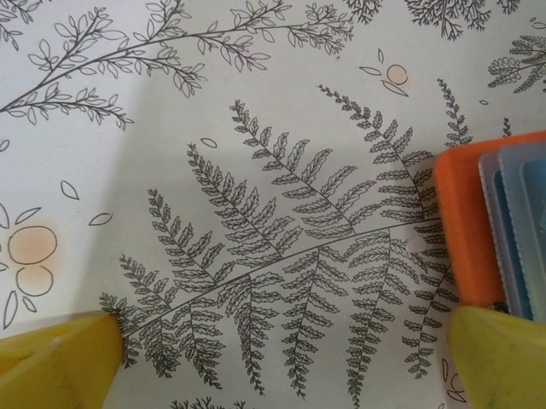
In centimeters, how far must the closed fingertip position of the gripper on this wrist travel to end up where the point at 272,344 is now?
1.1

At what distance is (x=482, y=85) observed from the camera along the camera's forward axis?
118mm

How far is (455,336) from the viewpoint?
92 mm

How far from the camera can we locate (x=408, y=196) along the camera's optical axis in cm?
11.1

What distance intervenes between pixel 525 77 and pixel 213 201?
121 mm

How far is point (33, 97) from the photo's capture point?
97 millimetres

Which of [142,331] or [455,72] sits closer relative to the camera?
[142,331]

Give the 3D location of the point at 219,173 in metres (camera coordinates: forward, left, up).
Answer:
(0.103, 0.017, 0.010)

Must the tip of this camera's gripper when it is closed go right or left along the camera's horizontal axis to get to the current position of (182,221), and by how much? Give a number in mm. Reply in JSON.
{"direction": "left", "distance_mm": 30}

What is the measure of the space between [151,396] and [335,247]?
2.75 inches

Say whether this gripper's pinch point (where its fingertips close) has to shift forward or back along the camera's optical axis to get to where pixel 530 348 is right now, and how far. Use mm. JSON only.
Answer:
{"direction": "back", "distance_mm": 28}

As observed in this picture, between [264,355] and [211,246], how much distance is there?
3.7 centimetres

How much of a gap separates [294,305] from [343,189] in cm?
4.0

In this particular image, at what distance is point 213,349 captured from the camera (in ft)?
0.322

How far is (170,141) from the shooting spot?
0.332ft

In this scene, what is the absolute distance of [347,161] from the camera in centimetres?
10.9

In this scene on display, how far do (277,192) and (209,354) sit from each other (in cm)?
5.3

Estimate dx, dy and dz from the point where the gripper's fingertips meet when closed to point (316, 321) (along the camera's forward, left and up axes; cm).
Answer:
(0.9, -1.1, -0.2)

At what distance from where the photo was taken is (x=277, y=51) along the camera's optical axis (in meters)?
0.108

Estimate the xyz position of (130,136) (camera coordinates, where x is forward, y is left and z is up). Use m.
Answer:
(0.100, 0.044, 0.021)

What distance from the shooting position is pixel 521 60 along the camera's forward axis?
0.397 ft

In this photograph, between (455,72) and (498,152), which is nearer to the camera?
(498,152)

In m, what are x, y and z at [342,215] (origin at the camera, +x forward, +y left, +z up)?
(0.107, -0.021, -0.003)
